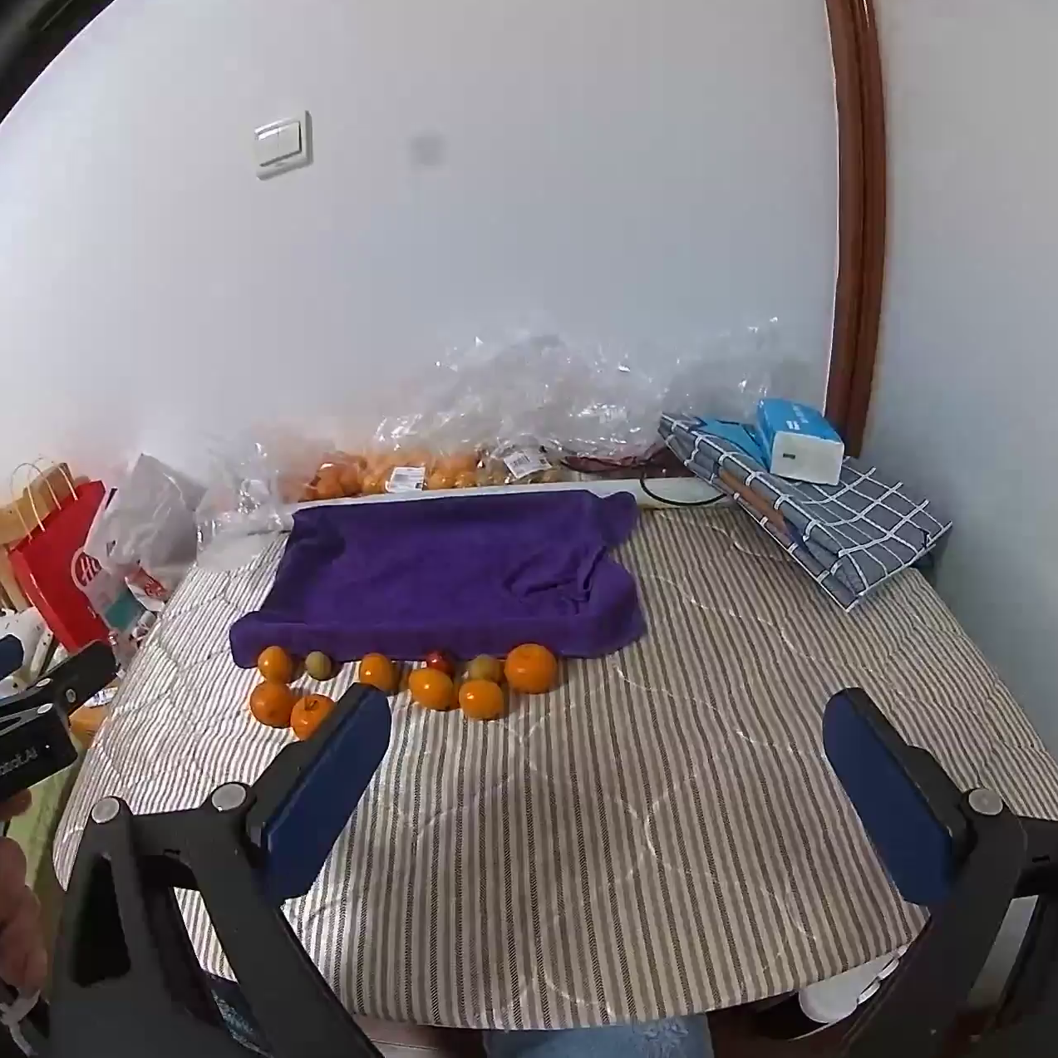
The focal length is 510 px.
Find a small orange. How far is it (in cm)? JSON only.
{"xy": [529, 666], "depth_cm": 37.9}
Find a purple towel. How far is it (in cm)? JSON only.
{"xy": [465, 575], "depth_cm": 49.6}
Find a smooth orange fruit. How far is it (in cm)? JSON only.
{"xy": [271, 699], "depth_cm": 33.6}
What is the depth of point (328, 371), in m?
0.622
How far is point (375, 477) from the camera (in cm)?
63.7
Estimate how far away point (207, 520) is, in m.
0.462
